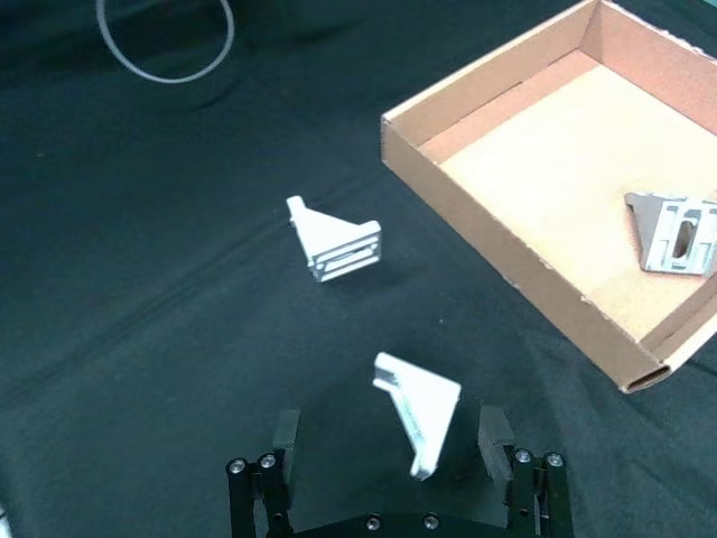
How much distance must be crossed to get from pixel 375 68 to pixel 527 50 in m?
0.111

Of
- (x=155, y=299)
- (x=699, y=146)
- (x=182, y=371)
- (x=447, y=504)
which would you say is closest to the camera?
(x=447, y=504)

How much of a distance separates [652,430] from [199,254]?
261 millimetres

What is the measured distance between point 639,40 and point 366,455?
33.4 centimetres

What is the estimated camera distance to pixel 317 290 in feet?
0.834

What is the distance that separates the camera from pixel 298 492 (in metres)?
0.205

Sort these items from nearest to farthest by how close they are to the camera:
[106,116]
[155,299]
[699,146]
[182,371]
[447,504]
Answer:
[447,504] → [182,371] → [155,299] → [699,146] → [106,116]

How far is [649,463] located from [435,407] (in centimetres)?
11.1

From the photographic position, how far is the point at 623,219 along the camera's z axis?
0.888 feet

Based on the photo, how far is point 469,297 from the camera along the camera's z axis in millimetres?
250

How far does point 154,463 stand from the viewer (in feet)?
0.697

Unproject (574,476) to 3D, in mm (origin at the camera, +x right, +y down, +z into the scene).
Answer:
(101, 97, 205)

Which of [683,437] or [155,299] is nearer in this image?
[683,437]

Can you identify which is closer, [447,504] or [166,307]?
[447,504]

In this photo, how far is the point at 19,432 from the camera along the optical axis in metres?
0.222

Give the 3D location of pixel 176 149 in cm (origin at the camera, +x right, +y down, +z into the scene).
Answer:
(-12.8, -8.5, 30.9)

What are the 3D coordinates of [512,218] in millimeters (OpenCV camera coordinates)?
(96, -32, 273)

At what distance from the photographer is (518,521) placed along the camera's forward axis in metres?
0.114

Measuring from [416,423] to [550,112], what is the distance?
0.249 m

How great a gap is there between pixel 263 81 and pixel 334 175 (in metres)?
0.111

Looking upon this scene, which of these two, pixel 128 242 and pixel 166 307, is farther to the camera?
pixel 128 242

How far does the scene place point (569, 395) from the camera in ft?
0.730

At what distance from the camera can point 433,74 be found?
1.120 feet
